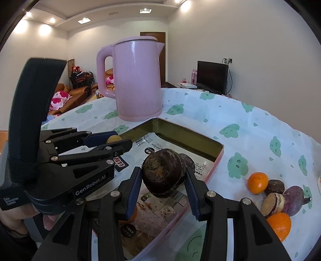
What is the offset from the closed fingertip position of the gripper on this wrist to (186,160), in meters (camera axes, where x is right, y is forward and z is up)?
(0.032, 0.031, 0.007)

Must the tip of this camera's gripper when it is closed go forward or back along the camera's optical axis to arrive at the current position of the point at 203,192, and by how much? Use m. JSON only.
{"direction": "back", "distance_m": 0.052}

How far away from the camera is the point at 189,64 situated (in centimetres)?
237.7

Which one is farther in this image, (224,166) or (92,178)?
(224,166)

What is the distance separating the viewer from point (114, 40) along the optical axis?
284.8 cm

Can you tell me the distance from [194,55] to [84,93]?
2.740 m

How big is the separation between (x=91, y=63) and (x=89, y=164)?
14.791 feet

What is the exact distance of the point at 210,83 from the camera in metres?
1.691

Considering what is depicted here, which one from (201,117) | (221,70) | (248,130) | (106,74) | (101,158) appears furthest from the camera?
(106,74)

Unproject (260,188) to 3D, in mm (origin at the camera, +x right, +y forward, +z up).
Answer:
(147, 129, -74)

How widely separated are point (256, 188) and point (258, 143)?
16.2 centimetres

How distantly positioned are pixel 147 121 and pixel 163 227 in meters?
0.183

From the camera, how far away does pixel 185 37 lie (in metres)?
2.217

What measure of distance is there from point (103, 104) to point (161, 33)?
4385mm

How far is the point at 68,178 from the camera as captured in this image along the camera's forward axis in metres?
0.067

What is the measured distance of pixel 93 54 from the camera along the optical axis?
2886 millimetres

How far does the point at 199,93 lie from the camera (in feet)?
1.215

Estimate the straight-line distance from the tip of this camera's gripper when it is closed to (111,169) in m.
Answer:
0.055

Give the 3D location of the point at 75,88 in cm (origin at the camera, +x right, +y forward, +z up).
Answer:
(-272.4, 295.2, 156.7)

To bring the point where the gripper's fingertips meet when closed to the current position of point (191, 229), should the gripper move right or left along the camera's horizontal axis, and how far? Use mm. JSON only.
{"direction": "right", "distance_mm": 34}

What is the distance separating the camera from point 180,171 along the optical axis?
10.1cm

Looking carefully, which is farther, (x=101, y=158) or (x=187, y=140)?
(x=187, y=140)

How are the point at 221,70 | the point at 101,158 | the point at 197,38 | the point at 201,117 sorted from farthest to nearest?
the point at 197,38, the point at 221,70, the point at 201,117, the point at 101,158

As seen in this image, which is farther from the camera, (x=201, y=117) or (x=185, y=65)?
(x=185, y=65)

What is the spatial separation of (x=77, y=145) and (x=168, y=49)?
4.385 metres

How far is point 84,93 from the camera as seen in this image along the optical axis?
2.506 m

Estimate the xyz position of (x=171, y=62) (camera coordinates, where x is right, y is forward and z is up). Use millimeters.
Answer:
(283, 3384, 2390)
